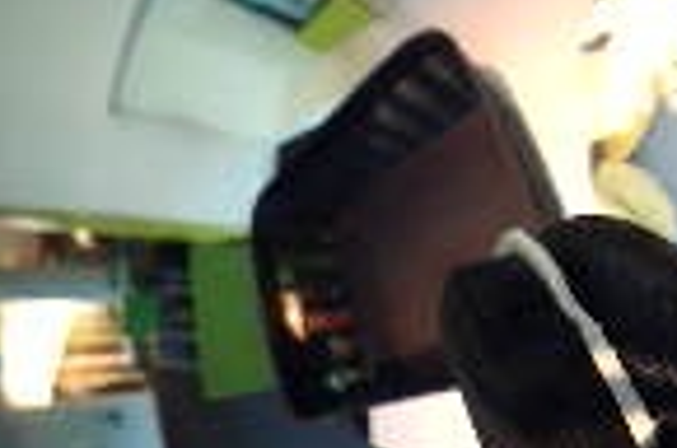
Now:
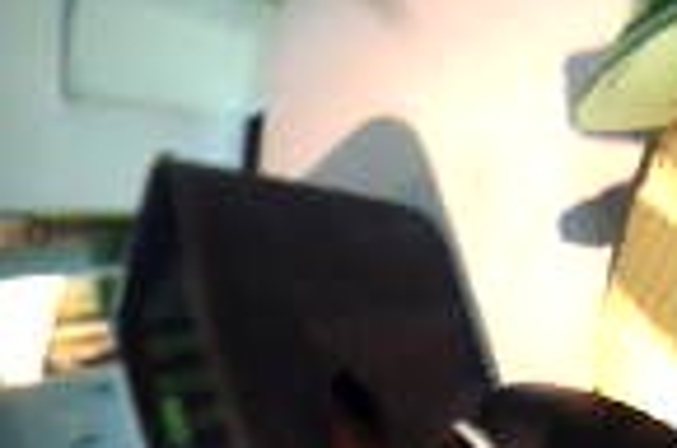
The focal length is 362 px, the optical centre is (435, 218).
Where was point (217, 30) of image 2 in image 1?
[250, 62]
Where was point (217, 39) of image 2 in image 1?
[250, 70]
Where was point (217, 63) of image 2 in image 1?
[250, 91]
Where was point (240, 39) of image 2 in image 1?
[271, 72]
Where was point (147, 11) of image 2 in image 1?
[189, 42]
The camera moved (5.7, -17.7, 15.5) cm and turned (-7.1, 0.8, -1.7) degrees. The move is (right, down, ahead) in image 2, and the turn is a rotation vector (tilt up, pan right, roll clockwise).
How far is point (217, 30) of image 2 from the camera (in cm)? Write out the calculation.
In image 1: (250, 62)
Lens distortion: too large to triangulate
Depth ~ 145.7 cm
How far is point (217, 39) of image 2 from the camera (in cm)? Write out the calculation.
In image 1: (250, 70)
Lens distortion: too large to triangulate
Depth ~ 146.7 cm
